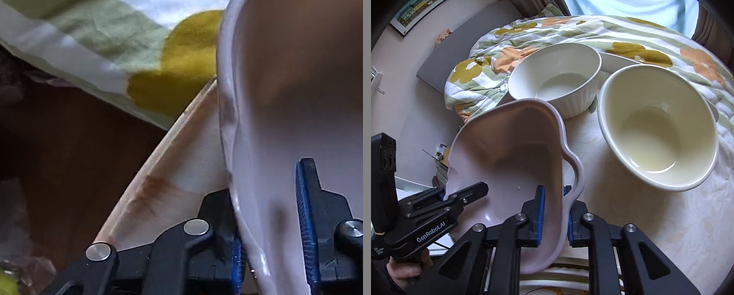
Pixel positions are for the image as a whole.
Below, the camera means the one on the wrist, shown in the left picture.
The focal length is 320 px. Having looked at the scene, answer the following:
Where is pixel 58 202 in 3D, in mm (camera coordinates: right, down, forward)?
(-346, 160, 843)

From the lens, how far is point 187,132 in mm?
128

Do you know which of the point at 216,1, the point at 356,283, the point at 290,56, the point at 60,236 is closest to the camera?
the point at 356,283

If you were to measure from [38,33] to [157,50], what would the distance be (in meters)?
0.19

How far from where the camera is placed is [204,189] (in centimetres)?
13.5

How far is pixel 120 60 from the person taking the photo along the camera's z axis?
0.38 m

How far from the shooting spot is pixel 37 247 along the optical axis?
0.83 m

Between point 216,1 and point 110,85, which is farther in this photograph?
point 110,85

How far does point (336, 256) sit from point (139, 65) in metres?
0.34

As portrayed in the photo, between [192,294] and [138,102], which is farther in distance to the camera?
[138,102]

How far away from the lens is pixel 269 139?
13.7 centimetres

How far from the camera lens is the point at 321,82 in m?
0.14

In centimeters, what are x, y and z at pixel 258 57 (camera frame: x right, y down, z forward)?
(2.9, -3.4, 11.6)

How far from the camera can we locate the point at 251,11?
9.1 centimetres

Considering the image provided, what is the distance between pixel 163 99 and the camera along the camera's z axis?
1.306 feet

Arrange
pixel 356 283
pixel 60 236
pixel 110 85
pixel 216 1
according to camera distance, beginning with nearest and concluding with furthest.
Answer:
1. pixel 356 283
2. pixel 216 1
3. pixel 110 85
4. pixel 60 236

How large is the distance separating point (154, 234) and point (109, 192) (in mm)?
736

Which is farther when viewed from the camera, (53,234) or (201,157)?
(53,234)

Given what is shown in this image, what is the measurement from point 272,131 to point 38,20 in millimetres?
387

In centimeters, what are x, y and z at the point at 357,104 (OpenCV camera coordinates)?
(8.5, -1.9, 13.9)

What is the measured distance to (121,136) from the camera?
0.85 meters

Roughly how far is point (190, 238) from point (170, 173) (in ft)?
0.17
